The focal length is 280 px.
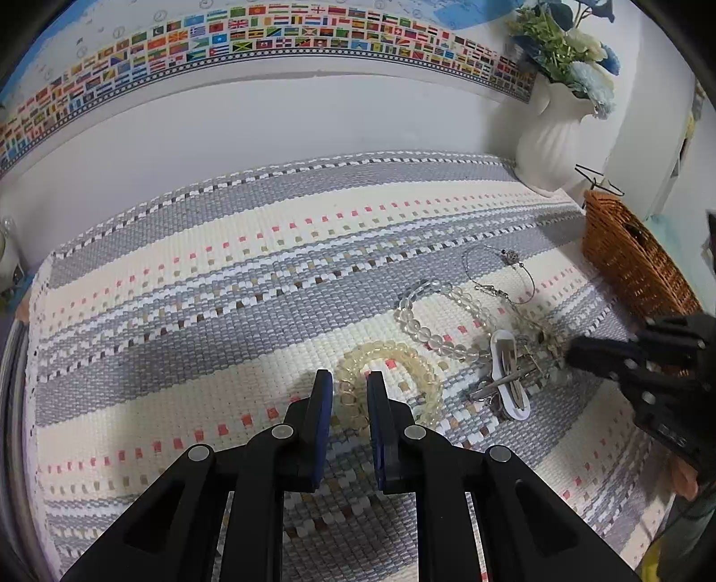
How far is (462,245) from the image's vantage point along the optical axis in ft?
0.685

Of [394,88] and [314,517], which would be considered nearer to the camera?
[314,517]

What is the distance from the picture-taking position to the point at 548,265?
210 millimetres

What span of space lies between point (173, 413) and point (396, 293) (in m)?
0.146

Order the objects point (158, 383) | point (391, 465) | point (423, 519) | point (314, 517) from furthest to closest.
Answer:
point (158, 383), point (314, 517), point (391, 465), point (423, 519)

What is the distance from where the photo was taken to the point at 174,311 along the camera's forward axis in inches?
5.69

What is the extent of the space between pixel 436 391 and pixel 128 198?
0.321 m

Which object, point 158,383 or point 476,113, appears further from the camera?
point 476,113

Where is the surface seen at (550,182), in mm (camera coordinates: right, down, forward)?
(287, -179, 294)

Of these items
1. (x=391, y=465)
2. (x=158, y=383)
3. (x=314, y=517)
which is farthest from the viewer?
(x=158, y=383)

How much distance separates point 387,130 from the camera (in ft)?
0.897

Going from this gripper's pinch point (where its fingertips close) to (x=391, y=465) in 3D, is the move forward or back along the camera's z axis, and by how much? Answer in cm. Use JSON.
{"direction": "back", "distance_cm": 6.2}

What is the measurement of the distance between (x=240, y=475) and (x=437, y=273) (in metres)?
0.168

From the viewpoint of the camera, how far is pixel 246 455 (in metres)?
0.069

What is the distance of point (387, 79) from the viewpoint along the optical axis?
22.1 centimetres

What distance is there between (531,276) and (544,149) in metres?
0.227

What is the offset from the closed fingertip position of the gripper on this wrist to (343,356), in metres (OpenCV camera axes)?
(-0.004, -0.009, 0.010)

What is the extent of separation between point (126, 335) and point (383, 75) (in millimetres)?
327

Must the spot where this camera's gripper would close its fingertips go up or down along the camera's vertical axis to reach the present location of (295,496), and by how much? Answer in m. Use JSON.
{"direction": "down", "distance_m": 0.047}

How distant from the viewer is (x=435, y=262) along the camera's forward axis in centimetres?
19.2

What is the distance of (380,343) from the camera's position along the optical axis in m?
0.147

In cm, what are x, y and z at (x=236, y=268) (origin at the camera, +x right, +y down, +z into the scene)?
(-7.6, -2.4, 16.9)

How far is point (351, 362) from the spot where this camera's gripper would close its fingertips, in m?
0.010

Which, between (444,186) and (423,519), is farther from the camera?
(444,186)

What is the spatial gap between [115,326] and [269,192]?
0.161m

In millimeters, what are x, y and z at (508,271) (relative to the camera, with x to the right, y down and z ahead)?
(125, -28, 196)

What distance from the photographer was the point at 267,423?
0.115 metres
